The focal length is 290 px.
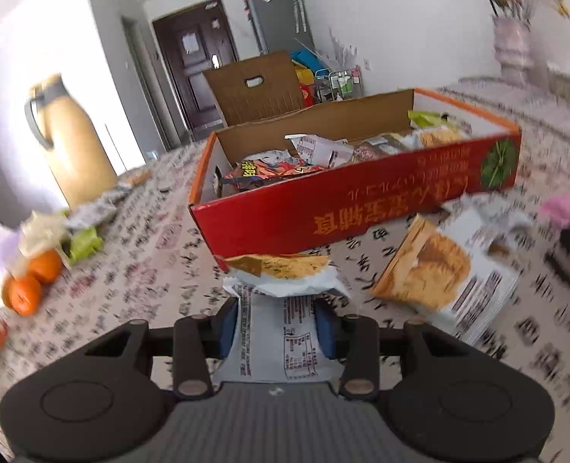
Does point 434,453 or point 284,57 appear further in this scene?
point 284,57

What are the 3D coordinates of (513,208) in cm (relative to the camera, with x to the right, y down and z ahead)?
(19.8, -2.0, 18.8)

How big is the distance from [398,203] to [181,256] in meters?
0.211

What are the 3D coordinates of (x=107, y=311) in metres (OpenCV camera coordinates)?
(-0.171, 0.077, 0.229)

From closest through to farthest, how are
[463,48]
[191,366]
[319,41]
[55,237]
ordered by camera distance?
[191,366] < [55,237] < [463,48] < [319,41]

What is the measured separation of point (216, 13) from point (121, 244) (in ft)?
15.334

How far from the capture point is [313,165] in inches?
9.82

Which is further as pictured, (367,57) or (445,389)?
(367,57)

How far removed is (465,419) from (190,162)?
563mm

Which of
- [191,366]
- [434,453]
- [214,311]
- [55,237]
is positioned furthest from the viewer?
[55,237]

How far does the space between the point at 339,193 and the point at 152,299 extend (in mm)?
184

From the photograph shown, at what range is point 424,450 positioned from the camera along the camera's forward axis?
0.036 m

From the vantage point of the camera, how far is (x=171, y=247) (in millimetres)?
293

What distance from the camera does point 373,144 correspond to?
32.5cm

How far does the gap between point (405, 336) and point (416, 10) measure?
1466 mm

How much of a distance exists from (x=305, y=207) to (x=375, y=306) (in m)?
0.087

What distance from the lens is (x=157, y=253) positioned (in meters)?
0.290

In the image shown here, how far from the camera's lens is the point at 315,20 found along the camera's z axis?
2191mm

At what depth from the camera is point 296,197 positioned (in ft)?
0.672

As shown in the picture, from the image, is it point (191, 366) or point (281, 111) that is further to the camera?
point (281, 111)

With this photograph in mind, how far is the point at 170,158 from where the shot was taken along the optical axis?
59.2 centimetres

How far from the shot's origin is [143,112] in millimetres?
2686

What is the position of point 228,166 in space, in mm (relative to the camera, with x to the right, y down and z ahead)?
(-80, -93, 394)
